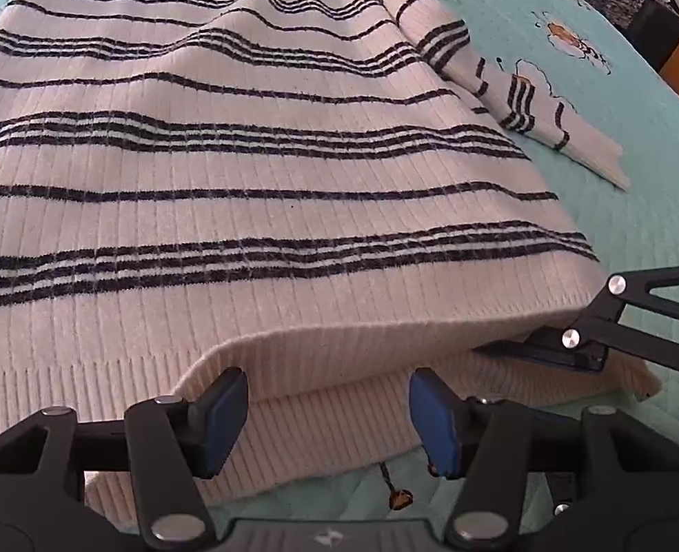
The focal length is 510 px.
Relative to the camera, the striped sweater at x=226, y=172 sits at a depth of 23.5 cm.
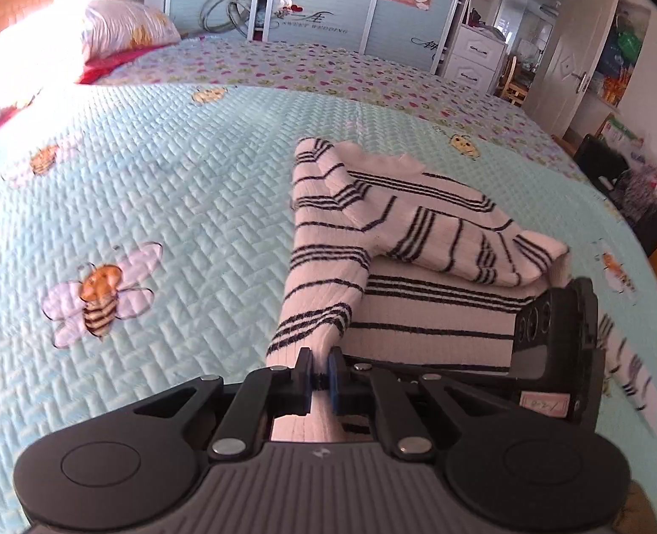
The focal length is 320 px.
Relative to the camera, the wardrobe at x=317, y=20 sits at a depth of 169.3 cm.
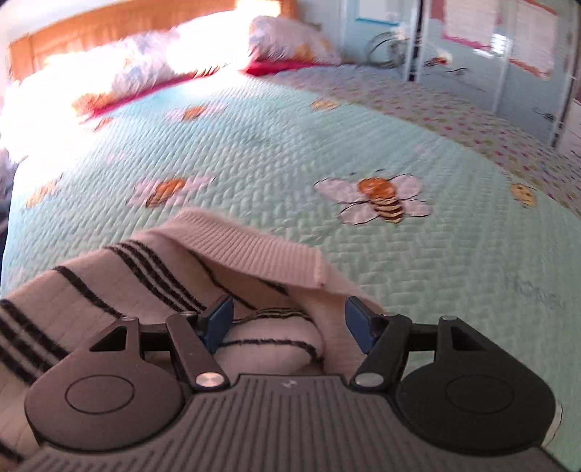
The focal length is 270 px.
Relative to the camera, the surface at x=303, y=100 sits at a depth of 74.4 cm.
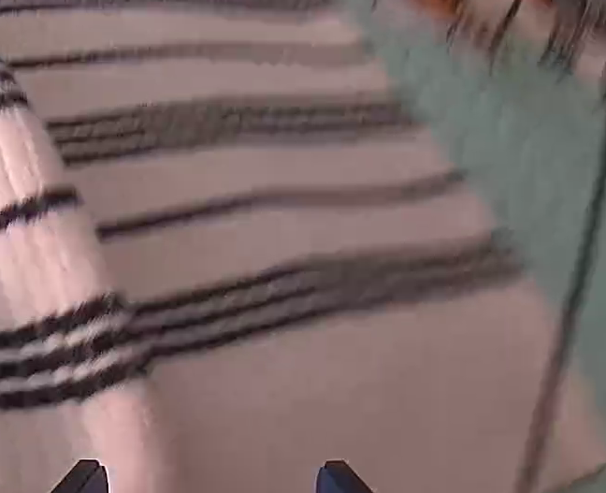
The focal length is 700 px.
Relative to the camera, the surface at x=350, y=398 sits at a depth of 23.3 cm.
